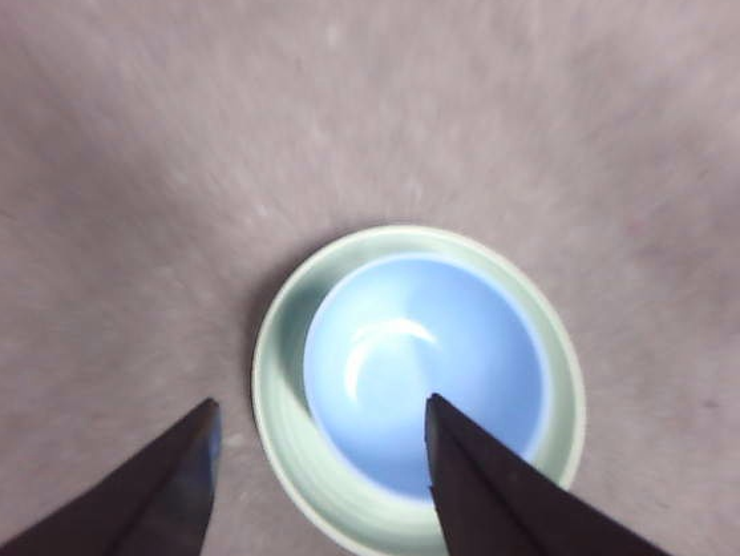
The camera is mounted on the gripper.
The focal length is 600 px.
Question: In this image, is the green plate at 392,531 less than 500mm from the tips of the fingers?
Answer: Yep

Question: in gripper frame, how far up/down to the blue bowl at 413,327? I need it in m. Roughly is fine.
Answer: down: 0.10

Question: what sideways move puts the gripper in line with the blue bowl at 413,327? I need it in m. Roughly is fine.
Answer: right: 0.06

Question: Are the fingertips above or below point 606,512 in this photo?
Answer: Above

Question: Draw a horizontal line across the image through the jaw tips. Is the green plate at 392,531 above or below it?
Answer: Below

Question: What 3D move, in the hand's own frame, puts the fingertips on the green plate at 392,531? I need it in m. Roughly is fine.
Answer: right: 0.04, down: 0.19, forward: 0.16

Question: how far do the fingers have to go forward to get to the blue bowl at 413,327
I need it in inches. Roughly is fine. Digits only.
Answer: 10

